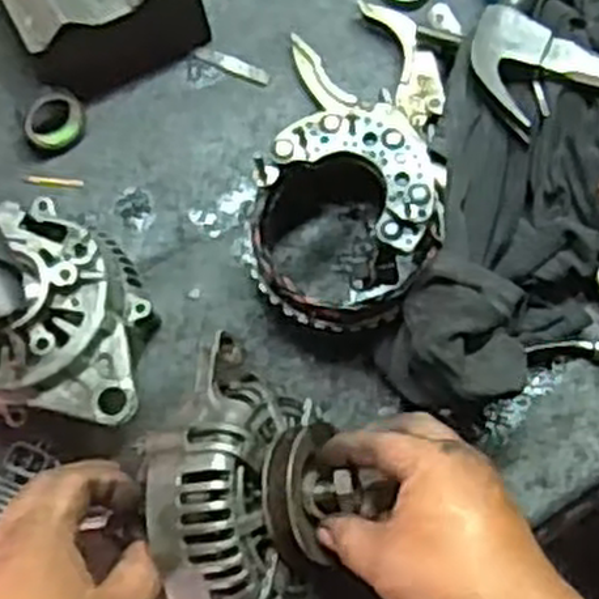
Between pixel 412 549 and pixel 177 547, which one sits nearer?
pixel 412 549

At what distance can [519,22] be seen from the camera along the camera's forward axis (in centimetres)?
65.2

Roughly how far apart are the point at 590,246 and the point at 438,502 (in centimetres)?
24.0

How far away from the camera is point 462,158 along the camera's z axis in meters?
0.626

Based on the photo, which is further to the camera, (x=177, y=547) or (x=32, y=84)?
(x=32, y=84)

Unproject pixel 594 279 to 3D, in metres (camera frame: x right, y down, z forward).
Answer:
(0.201, -0.014, 0.642)

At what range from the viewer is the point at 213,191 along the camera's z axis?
70.7cm

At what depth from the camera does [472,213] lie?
24.06 inches

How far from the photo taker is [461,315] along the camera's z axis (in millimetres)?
576

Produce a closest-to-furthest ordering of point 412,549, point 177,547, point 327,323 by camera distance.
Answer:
point 412,549 → point 177,547 → point 327,323

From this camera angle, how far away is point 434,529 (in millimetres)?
467

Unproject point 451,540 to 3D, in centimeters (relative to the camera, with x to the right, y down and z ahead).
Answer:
(7.3, 11.5, 46.0)

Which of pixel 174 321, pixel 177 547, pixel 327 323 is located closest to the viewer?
pixel 177 547

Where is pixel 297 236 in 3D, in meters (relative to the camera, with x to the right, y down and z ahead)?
(0.000, -0.045, 0.693)

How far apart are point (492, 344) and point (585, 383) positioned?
0.098 m

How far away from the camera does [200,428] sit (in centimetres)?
53.2

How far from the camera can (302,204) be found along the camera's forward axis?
27.38 inches

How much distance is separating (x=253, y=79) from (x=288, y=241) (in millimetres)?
134

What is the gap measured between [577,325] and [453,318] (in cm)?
10.6

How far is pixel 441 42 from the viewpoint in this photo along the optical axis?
27.69 inches

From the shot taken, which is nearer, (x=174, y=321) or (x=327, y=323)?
(x=327, y=323)

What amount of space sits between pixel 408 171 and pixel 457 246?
0.061 m

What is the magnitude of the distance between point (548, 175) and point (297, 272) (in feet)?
0.613
